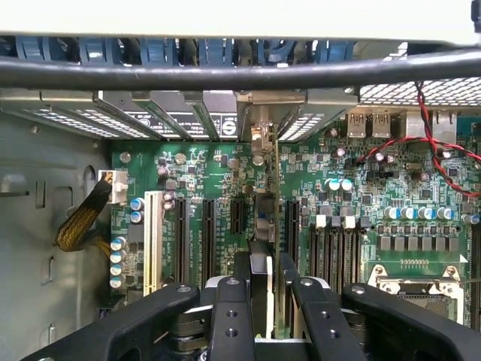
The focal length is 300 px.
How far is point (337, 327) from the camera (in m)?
0.079
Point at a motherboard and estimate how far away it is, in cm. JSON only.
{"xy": [381, 222], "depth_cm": 22.4}
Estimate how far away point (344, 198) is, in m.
0.223
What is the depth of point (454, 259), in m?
0.223
